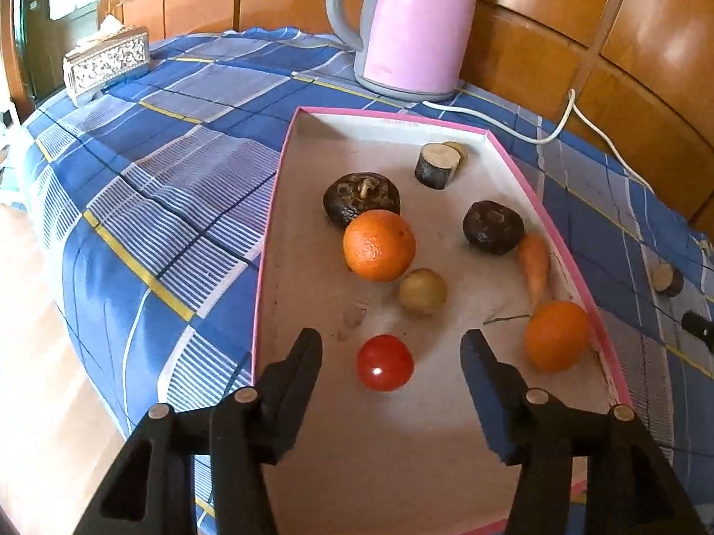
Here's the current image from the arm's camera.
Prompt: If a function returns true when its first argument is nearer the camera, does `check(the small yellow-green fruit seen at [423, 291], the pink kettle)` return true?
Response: yes

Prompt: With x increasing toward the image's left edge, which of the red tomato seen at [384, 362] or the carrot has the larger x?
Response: the red tomato

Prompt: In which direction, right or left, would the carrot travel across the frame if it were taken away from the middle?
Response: right

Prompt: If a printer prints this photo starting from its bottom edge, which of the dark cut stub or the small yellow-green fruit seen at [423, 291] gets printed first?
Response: the small yellow-green fruit

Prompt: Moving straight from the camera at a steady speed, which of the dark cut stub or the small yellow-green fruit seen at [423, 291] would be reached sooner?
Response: the small yellow-green fruit

